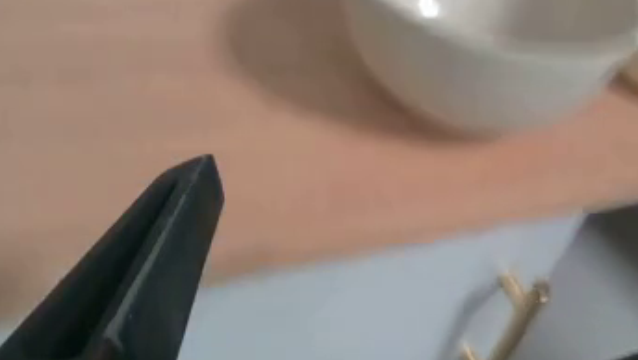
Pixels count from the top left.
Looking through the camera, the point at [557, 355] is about 56.2 cm away.
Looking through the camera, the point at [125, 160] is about 24.8 cm away.
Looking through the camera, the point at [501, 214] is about 26.1 cm away.
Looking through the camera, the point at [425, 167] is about 26.6 cm away.
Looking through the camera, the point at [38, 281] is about 21.3 cm away.
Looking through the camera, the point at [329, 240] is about 23.9 cm away.
